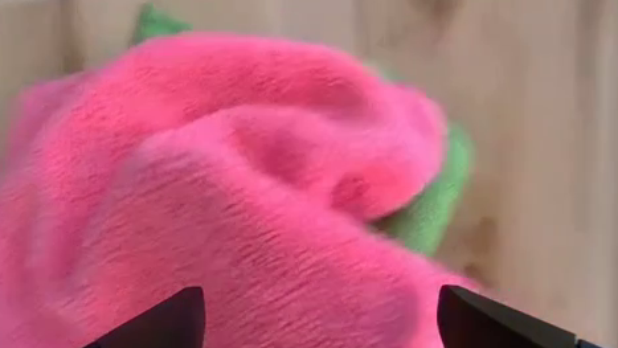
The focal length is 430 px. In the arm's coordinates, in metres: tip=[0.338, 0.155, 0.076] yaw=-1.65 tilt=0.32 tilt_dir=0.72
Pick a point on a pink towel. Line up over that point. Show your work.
Pink towel: pixel (250, 230)
Spot straight below the gripper: (332, 293)
Offset right in the image ≈ -0.023 m
Offset up in the image ≈ 0.016 m
Image right, in the arm's axes = (cos(yaw), sin(yaw)) = (cos(-1.65), sin(-1.65)) = (-0.079, -0.997)
Image up, in the arm's axes = (-sin(yaw), cos(yaw)) = (0.997, -0.079)
Move = offset right · image right + offset up · image up = -0.023 · (-0.079, -0.997) + 0.016 · (0.997, -0.079) = (0.018, 0.022) m
New position = tip + move = (0.338, 0.155) + (0.018, 0.022) = (0.356, 0.177) m
Length of the move = √(0.018² + 0.022²) = 0.028 m
Lined up before moving (within 0.02 m)? 0.028 ≥ 0.02, so no
